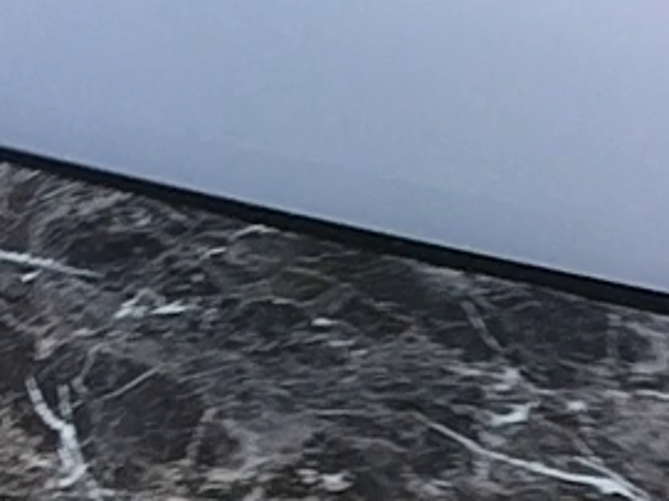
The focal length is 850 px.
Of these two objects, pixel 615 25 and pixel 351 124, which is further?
pixel 351 124

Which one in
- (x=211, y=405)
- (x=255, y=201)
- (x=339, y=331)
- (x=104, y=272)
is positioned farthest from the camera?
(x=255, y=201)

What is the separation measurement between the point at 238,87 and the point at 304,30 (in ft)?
0.23

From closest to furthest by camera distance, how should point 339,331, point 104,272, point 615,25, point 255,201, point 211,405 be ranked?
point 615,25 < point 211,405 < point 339,331 < point 104,272 < point 255,201

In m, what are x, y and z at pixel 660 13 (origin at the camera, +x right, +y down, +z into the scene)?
(0.175, -0.125, 0.417)

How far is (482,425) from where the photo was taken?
0.46 metres

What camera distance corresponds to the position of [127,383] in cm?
48.7

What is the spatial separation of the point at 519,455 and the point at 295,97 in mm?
262

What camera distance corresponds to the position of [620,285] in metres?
0.56

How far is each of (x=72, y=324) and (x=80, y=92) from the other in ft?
0.60

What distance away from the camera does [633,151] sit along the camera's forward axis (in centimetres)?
48.3

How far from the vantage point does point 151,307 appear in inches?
20.81

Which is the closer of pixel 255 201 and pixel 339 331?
pixel 339 331

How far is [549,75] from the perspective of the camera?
466 mm

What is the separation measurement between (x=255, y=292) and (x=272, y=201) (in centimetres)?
9.5

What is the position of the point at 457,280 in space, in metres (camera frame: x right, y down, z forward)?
(0.079, 0.019, 0.539)

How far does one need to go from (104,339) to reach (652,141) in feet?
1.16

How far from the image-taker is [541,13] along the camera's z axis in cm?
44.2

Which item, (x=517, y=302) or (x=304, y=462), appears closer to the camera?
(x=304, y=462)

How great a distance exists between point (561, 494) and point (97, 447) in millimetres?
255

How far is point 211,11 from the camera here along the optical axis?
510 millimetres

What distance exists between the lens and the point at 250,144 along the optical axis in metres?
0.58

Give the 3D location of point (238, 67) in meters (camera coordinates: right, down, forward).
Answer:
(-0.063, -0.118, 0.536)
